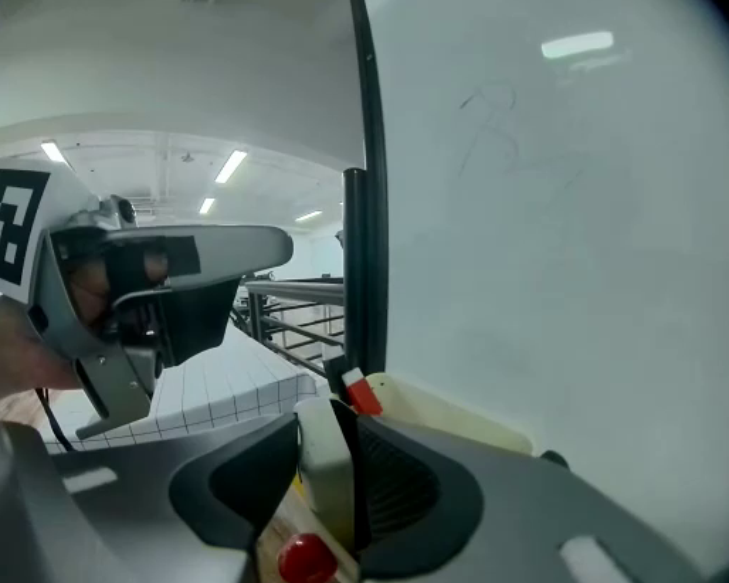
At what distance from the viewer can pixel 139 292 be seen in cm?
7.0

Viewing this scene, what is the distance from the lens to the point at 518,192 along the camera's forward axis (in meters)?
0.096

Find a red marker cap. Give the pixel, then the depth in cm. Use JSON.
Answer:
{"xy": [363, 395], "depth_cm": 12.8}

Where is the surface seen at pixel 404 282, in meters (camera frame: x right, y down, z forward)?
(0.029, -0.006, 0.153)

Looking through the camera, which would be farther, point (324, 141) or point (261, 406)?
point (324, 141)

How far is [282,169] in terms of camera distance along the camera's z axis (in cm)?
352.8

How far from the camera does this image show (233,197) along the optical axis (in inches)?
153.33

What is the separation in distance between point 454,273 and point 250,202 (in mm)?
5172

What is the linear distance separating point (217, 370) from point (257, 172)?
13.283ft

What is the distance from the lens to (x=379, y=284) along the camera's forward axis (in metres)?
0.169

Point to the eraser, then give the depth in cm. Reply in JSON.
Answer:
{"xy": [324, 474], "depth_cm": 7.6}

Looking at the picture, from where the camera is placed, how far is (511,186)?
99 mm

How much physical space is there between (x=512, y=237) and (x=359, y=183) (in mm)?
116

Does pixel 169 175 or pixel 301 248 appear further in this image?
pixel 301 248

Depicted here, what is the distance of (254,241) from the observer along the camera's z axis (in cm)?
10.5

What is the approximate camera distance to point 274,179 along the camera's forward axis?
3759 mm

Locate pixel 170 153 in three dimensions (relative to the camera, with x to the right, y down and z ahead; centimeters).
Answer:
(-299.2, -232.7, 233.7)

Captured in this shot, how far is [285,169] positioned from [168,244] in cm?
437.5

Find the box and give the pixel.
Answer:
(460,416)

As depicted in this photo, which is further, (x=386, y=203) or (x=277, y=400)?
(x=277, y=400)
